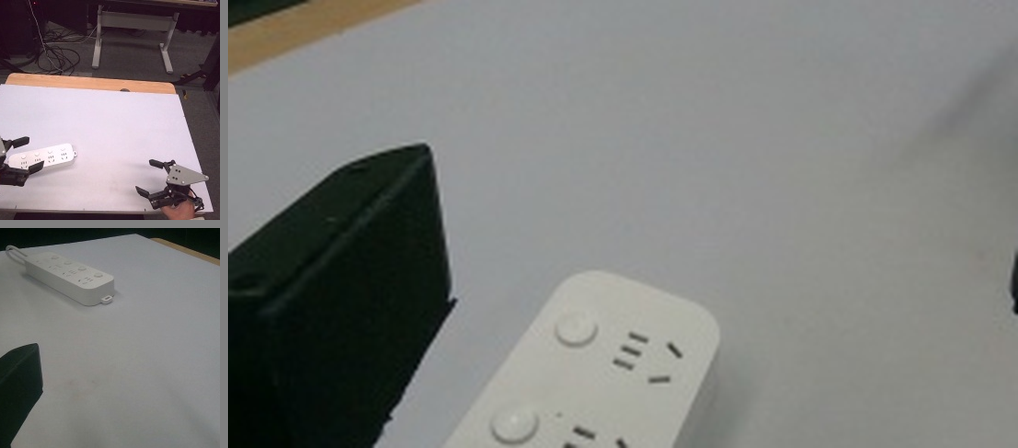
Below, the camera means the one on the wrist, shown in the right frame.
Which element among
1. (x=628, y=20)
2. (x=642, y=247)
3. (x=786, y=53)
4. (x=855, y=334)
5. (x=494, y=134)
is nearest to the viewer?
(x=855, y=334)

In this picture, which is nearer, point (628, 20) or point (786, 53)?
point (786, 53)

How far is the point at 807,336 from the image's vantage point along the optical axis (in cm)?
28.7

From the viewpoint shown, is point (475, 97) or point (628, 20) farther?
point (628, 20)

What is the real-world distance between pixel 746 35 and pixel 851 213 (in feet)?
0.640

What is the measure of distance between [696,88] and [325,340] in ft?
1.253

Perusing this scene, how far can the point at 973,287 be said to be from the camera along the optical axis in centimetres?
30.3

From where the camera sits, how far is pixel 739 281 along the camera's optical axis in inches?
12.26

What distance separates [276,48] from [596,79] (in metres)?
0.228

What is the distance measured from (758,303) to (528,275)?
0.107 meters

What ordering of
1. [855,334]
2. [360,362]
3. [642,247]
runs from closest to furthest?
[360,362] → [855,334] → [642,247]

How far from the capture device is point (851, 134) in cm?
39.3

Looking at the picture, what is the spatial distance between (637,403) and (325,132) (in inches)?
10.62

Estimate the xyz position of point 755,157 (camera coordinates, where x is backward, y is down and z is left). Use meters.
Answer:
(-0.380, -0.038, -0.076)

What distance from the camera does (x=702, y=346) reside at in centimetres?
24.9

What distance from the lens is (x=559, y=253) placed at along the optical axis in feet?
1.076

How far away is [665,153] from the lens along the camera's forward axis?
0.383 meters

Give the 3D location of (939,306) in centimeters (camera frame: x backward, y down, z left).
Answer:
(-29.7, 3.8, -14.4)

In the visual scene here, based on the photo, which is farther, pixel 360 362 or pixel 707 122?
pixel 707 122

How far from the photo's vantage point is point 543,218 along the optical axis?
1.137 feet

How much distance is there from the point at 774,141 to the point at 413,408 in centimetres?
23.9

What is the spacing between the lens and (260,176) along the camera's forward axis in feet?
1.235

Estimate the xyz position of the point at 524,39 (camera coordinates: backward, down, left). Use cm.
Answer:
(-48.4, -13.2, 6.8)
